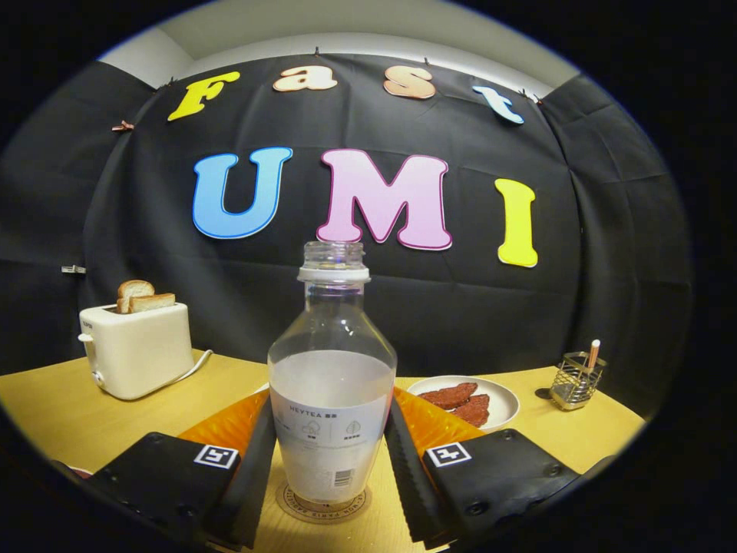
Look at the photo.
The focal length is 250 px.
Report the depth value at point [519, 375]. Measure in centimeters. 47.9
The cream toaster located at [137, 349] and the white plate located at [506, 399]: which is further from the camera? white plate
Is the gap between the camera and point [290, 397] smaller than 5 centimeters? nope
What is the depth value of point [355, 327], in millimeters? 102
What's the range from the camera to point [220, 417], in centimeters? 8.7
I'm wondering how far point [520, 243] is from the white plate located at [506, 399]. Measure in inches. 19.3
